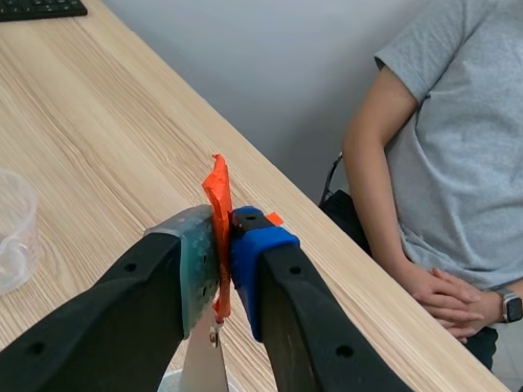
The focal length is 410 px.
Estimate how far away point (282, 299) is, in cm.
8.3
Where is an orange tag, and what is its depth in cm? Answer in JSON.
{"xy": [210, 186], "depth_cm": 12.0}
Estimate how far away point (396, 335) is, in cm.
47.2
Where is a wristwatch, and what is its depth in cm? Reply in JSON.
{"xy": [513, 304], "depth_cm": 69.5}
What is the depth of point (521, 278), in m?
0.747
